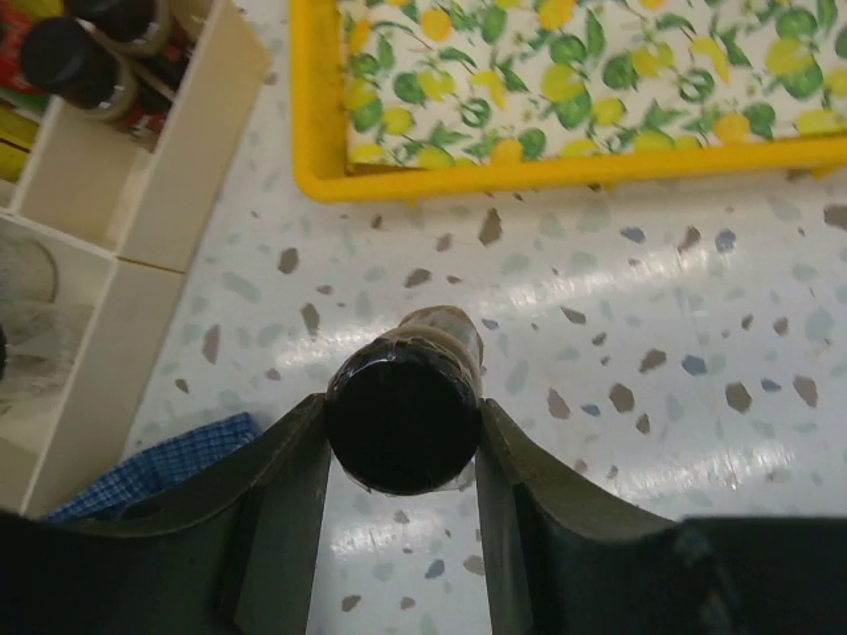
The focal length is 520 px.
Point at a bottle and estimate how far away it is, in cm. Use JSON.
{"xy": [62, 60], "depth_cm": 26.2}
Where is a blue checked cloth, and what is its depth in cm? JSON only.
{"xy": [166, 463], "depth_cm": 31.6}
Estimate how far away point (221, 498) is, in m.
0.077
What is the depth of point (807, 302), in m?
0.318
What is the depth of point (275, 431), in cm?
11.1
